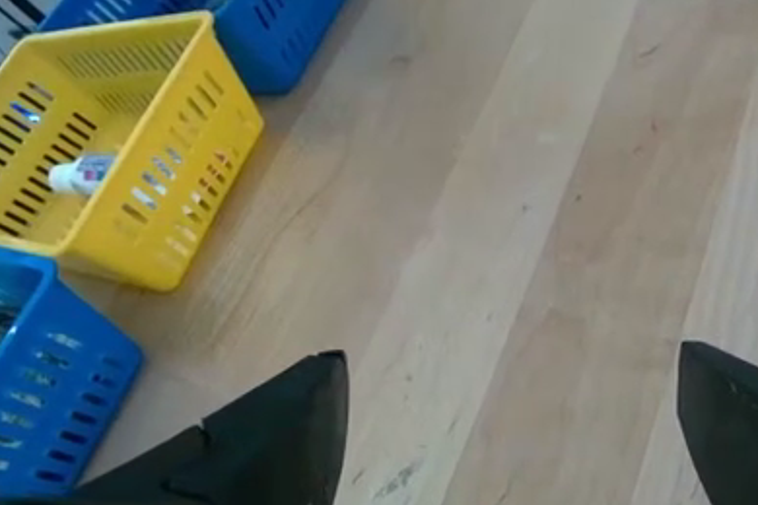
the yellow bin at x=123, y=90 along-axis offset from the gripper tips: 0.239m
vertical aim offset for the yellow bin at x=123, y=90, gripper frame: up by 0.026m
